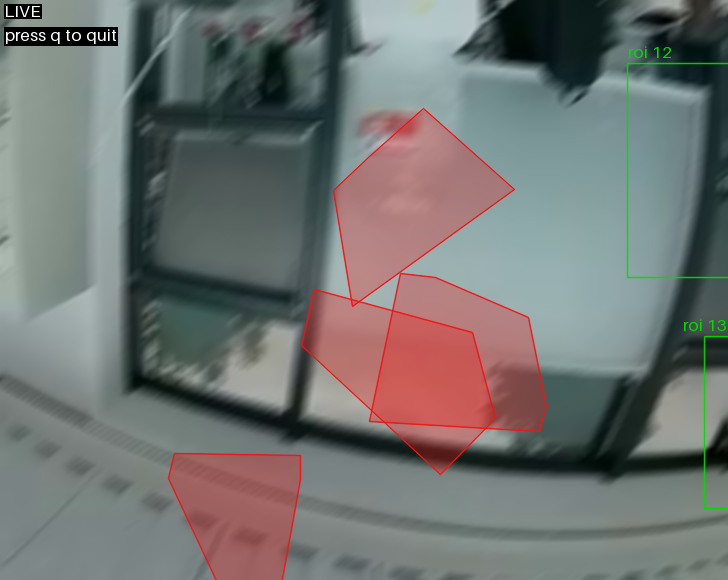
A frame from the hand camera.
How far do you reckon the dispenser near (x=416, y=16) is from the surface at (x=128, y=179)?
143 centimeters
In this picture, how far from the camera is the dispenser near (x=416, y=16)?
79 centimeters
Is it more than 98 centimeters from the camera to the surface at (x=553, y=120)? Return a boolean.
true
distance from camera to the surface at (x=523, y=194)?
162 centimeters
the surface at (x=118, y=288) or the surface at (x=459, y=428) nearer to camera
the surface at (x=118, y=288)
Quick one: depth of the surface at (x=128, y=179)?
150 centimeters
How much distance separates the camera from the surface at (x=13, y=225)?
90 centimeters
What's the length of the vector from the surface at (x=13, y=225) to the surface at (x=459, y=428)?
214 centimeters
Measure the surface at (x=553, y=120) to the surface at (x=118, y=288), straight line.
210 centimeters
